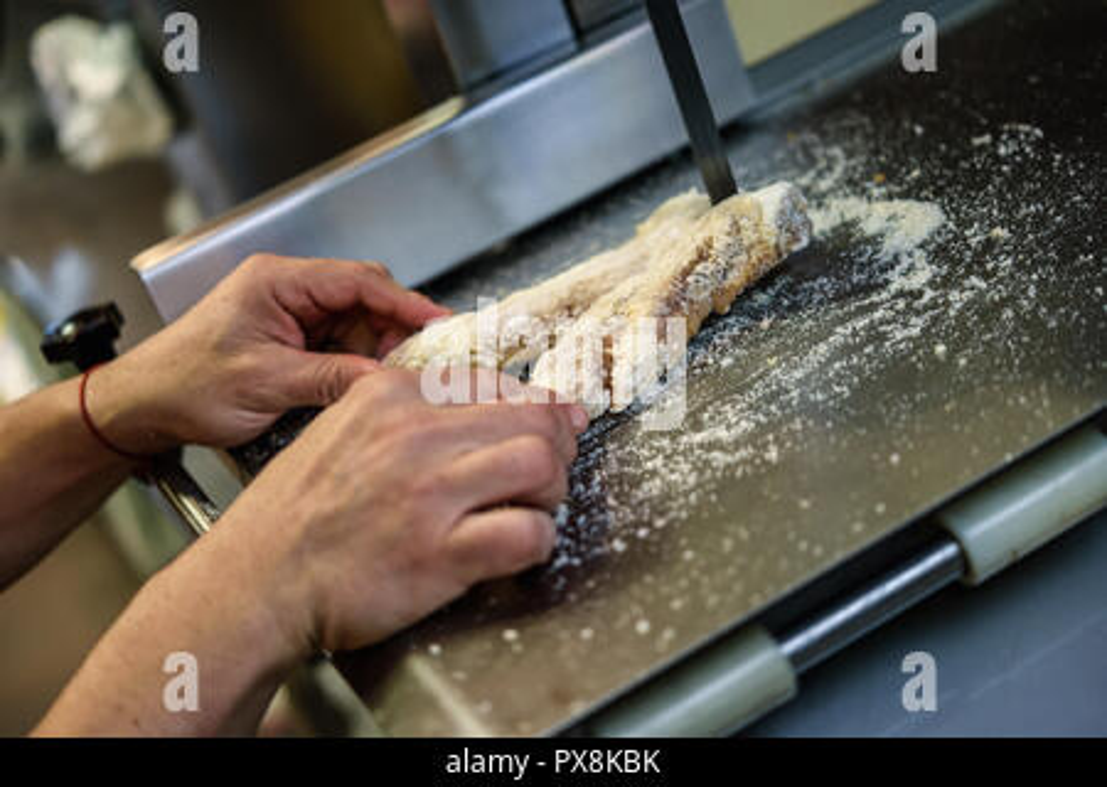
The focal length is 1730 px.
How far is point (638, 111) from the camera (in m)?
0.878
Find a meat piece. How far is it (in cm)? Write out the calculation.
Pixel: (623, 298)
Edges: (387, 362), (805, 220)
Span in pixels = √((805 − 387)² + (362 − 220)²) = 441 px
Actual span ≈ 18.0 cm
Depth = focal length × actual span / span in pixels = 1730 × 18.0 / 441 = 70.6 cm
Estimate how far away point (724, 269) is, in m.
0.693
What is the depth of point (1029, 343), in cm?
60.2
